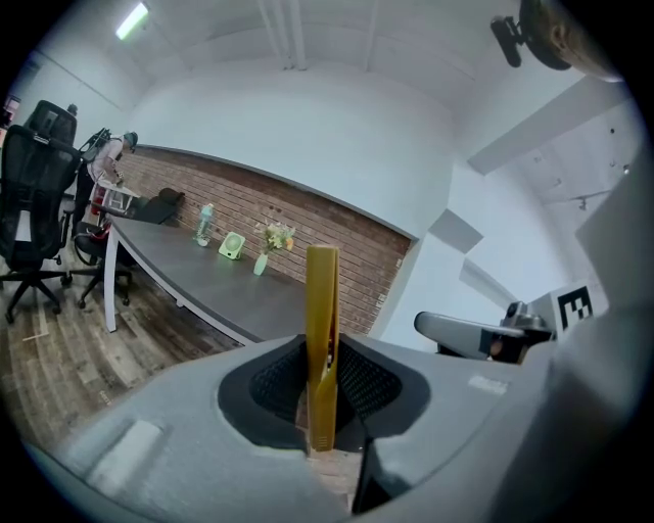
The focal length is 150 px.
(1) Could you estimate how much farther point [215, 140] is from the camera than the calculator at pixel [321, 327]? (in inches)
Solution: 37.8
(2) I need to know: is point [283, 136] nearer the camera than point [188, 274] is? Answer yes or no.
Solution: no
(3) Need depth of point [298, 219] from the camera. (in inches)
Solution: 47.0
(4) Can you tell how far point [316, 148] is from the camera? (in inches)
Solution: 41.4
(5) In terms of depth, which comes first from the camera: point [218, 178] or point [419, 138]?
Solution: point [419, 138]
